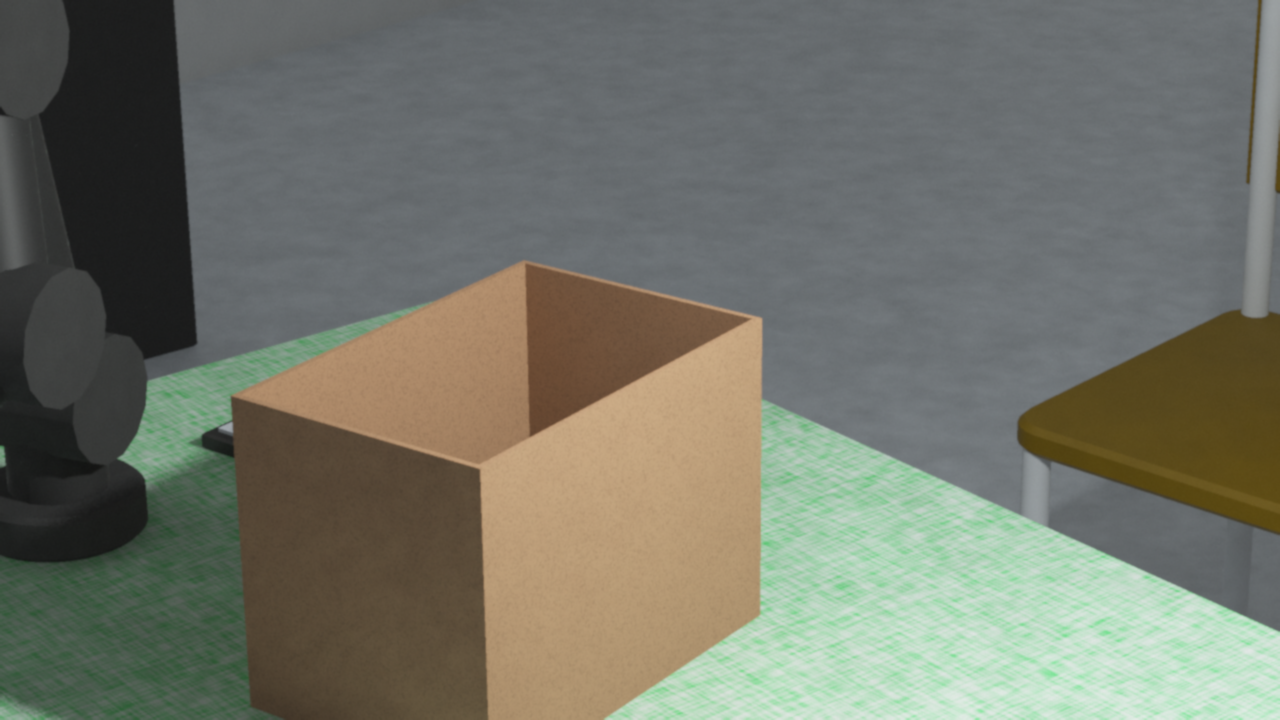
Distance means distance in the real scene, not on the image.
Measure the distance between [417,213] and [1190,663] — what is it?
297.6 centimetres

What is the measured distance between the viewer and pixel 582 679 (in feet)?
6.416

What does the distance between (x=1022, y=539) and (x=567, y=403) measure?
351mm

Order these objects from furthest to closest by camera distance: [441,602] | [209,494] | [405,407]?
[209,494]
[405,407]
[441,602]

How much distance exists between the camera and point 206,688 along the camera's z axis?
2032 millimetres

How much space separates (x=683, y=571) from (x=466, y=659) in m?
0.209

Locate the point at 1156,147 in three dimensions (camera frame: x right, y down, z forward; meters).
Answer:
(0.871, -0.358, 5.181)

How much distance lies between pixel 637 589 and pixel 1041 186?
122.49 inches

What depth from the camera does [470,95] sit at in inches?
216.56

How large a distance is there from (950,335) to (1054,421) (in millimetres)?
1471

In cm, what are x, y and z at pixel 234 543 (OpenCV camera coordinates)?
(-29.6, 13.4, 224.0)

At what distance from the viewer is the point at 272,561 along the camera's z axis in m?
1.951

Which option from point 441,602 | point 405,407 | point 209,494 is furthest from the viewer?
point 209,494

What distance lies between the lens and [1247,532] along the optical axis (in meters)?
3.259

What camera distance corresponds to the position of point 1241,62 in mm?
5644

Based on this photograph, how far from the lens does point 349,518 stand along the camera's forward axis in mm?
1896

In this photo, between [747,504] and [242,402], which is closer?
[242,402]

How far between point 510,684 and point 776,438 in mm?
568

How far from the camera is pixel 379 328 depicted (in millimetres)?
2031

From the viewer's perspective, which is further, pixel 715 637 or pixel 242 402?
pixel 715 637

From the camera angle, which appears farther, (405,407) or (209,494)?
(209,494)

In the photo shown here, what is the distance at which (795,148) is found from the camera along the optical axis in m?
5.196

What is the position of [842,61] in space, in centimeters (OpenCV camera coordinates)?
(37.4, -55.2, 567.7)
